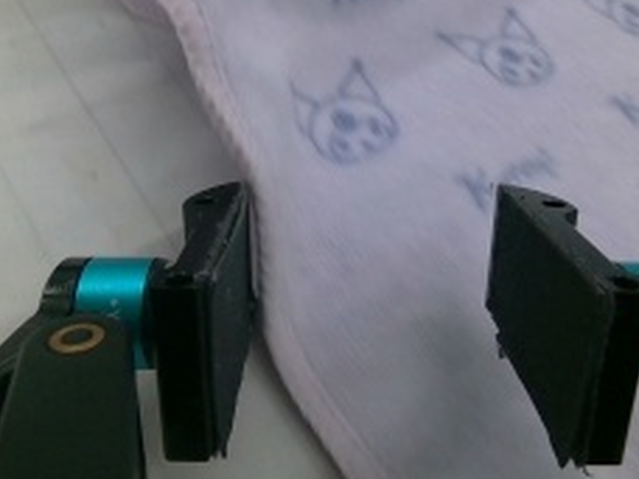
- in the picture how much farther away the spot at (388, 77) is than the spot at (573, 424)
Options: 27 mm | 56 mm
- 56 mm
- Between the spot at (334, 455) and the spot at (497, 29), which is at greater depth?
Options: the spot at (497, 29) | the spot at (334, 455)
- the spot at (497, 29)
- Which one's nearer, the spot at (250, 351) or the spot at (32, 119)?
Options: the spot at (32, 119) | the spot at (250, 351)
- the spot at (250, 351)
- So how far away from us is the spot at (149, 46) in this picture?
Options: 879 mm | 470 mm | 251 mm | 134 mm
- 134 mm
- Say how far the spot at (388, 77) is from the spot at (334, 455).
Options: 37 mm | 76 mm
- 76 mm
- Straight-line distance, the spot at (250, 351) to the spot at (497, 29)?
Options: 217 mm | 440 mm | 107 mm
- 107 mm
